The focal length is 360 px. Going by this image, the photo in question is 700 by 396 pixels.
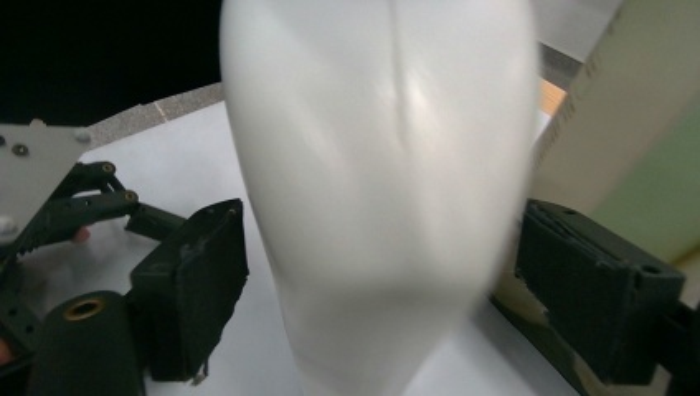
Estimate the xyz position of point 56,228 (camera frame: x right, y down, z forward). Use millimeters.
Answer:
(-159, 17, 193)

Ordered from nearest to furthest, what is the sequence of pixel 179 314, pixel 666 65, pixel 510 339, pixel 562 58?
pixel 179 314
pixel 666 65
pixel 510 339
pixel 562 58

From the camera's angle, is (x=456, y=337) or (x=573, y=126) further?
(x=456, y=337)

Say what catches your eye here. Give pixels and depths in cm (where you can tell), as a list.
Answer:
- green bottle [661, 183]: 12.3 cm
- blurred white bottle [388, 165]

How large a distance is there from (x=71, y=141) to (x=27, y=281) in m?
0.14

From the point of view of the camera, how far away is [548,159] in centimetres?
16.0

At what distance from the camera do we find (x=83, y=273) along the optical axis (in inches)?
9.44

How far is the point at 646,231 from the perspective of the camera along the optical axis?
0.451 feet

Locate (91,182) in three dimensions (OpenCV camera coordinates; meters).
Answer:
(-0.156, -0.009, 0.216)

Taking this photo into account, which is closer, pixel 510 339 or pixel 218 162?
pixel 510 339

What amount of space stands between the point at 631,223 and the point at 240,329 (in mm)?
207

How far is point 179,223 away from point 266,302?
0.08 m

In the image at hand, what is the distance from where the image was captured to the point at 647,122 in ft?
0.38

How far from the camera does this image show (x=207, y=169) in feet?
0.98

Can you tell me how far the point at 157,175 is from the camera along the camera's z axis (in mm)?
295

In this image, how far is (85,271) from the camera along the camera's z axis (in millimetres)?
240

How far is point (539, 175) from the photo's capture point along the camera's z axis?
0.548 feet

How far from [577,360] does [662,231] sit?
0.09 m
